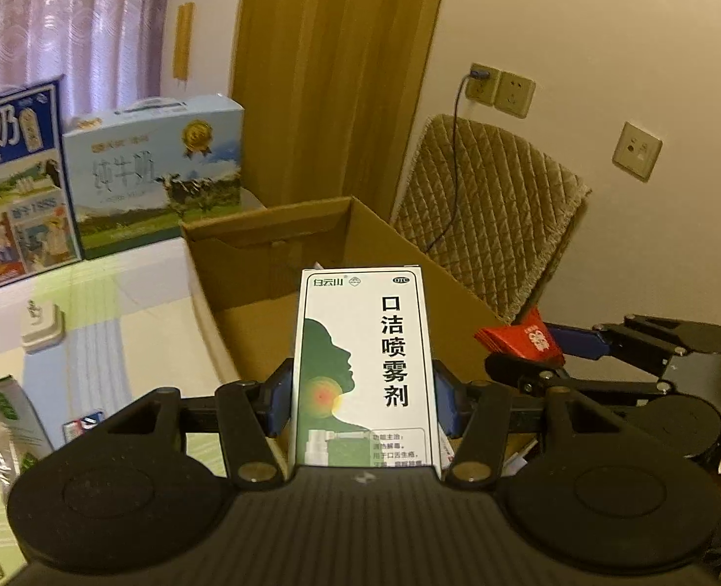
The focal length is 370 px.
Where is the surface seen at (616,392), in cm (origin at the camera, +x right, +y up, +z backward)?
(11.6, -4.6, -13.2)

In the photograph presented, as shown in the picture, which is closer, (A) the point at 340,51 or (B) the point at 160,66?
(A) the point at 340,51

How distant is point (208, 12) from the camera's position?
0.58m

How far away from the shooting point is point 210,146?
476 millimetres

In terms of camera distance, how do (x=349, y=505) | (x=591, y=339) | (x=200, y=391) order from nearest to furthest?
(x=349, y=505)
(x=591, y=339)
(x=200, y=391)

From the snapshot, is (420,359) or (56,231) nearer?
(420,359)

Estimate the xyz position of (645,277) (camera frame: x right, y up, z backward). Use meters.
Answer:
(0.566, 0.025, -0.568)

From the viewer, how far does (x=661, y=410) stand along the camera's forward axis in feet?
0.36

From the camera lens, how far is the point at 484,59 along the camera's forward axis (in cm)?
67.9

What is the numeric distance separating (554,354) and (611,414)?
141 millimetres

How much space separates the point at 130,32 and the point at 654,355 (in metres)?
1.51

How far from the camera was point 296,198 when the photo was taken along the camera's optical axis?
819 millimetres

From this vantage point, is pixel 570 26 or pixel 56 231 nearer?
pixel 56 231

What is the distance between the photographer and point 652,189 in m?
0.51

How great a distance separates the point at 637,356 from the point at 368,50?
2.562 ft

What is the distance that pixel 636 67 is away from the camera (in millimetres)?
438

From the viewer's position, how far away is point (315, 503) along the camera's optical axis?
5.4 centimetres

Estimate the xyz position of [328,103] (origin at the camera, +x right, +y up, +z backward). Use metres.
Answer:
(-0.070, 0.406, -0.711)

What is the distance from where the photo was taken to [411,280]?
15.8 cm

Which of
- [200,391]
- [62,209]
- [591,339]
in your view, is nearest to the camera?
[591,339]

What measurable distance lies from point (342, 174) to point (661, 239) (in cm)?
73.5

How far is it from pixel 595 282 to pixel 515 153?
32.1 centimetres

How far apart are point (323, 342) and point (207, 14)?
0.84 m
